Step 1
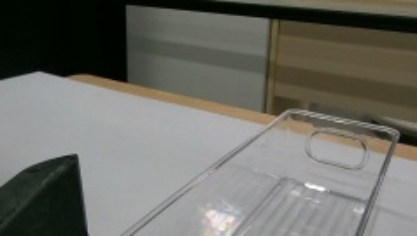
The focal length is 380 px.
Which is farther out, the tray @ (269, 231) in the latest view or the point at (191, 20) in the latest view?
The point at (191, 20) in the latest view
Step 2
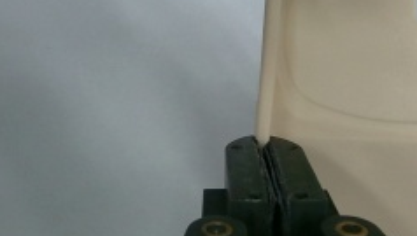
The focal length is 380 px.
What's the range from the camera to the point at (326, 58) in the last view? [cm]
11 centimetres
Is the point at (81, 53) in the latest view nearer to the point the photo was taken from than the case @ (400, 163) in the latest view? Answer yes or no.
No
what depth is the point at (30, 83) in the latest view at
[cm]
19 centimetres
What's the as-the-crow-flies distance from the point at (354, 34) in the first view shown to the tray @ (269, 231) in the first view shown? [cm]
126 centimetres
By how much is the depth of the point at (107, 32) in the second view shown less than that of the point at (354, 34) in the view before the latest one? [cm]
118 centimetres
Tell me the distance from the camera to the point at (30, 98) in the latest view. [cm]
19 centimetres
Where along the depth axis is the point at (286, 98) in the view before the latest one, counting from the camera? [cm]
172 centimetres
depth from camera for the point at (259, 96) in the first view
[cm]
166 centimetres
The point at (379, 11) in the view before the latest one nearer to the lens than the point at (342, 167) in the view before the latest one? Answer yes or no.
No
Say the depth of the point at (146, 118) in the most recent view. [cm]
18 centimetres
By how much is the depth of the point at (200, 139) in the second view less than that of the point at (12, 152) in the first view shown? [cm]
24 centimetres
